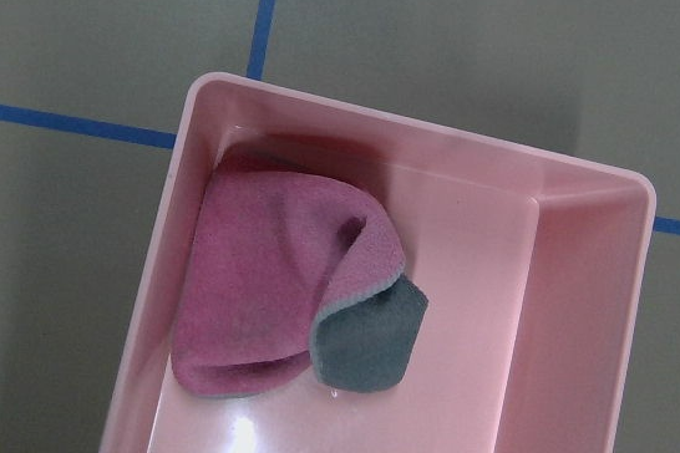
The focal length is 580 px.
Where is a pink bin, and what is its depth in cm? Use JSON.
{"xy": [526, 239], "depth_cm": 39.3}
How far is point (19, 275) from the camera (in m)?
0.360
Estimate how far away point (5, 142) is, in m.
0.363
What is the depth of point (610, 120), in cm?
40.6
